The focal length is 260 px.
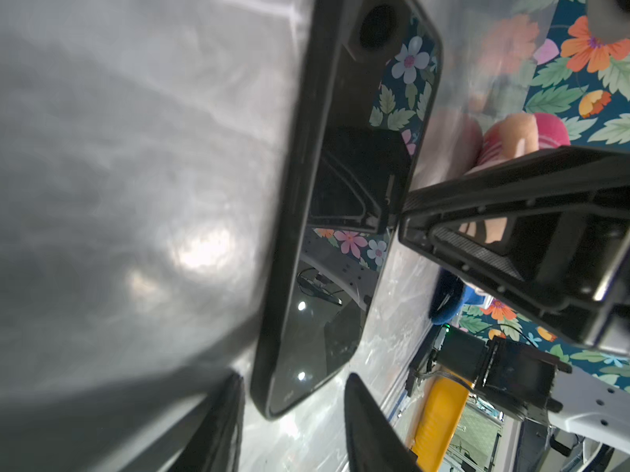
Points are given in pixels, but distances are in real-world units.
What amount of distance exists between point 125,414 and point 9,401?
2.5 cm

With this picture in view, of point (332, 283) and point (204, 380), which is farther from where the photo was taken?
point (332, 283)

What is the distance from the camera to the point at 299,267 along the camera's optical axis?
0.092m

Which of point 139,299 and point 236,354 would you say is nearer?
point 139,299

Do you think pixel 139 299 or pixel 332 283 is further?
pixel 332 283

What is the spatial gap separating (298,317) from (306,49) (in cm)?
8.2

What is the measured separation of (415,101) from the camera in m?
0.117

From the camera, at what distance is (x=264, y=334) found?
97 mm

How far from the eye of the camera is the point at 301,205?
85mm

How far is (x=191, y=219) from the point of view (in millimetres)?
62

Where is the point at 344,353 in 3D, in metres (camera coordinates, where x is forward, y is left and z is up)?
(0.146, -0.016, -0.061)

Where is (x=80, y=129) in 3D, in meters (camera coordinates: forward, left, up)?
(0.042, 0.039, 0.017)

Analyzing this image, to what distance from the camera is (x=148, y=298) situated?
0.060 m

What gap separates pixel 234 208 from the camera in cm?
7.1

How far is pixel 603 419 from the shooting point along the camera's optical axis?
343 millimetres

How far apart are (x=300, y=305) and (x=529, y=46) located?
1.484 feet

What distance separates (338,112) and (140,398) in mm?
93
